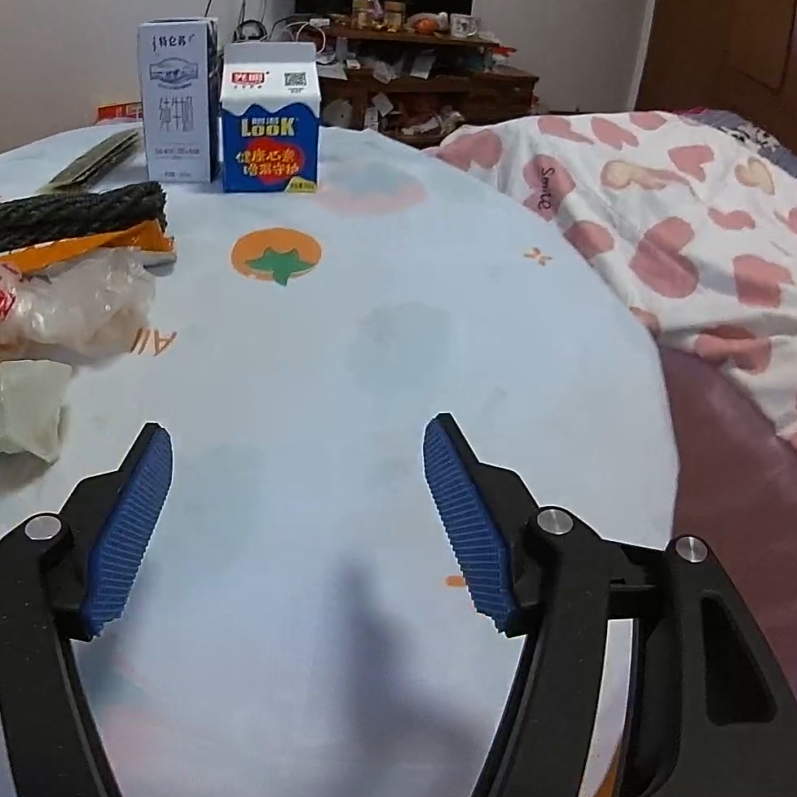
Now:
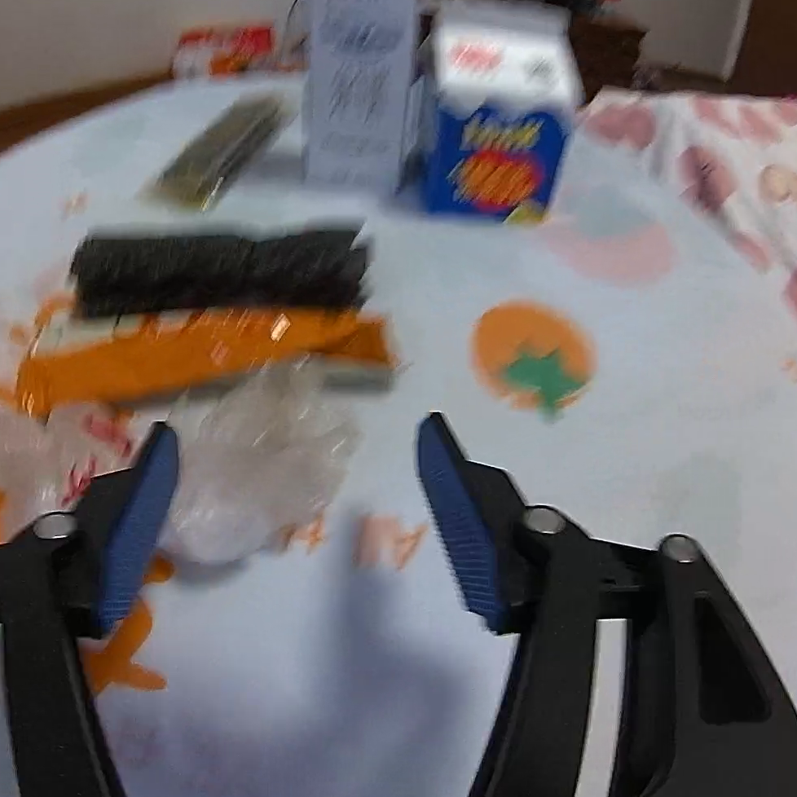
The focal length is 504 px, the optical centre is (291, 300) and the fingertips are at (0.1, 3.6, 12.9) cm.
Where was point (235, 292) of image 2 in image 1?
[82, 227]
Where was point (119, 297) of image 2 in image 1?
[13, 234]
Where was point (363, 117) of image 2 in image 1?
[180, 130]
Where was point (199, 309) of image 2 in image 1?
[60, 238]
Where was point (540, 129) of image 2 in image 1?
[298, 118]
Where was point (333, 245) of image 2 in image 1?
[140, 188]
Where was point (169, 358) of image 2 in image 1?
[39, 258]
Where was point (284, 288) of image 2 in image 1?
[109, 218]
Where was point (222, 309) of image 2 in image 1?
[74, 235]
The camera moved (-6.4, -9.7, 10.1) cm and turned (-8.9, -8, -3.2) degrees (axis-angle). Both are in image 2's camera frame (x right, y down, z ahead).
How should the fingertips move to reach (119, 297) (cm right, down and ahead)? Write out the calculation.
Match in image 1: (13, 234)
Lens distortion: too large to triangulate
Depth by eye ~ 19.8 cm
Right of the camera ~ -7.1 cm
Down from the camera ~ -0.1 cm
Offset = (right, down, depth) - fingertips = (-7.1, -0.1, 19.8) - (0.1, 3.6, 12.9) = (-7.2, -3.7, 6.9) cm
Is that point where the fingertips would close? no
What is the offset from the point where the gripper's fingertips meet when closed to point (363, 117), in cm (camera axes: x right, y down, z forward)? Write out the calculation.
Match in image 1: (180, 130)
Lens distortion: too large to triangulate
Depth by eye ~ 25.0 cm
Right of the camera ~ 3.7 cm
Down from the camera ~ -9.6 cm
Offset = (right, down, depth) - fingertips = (3.7, -9.6, 25.0) - (0.1, 3.6, 12.9) = (3.6, -13.2, 12.1) cm
Is that point where the fingertips would close? no
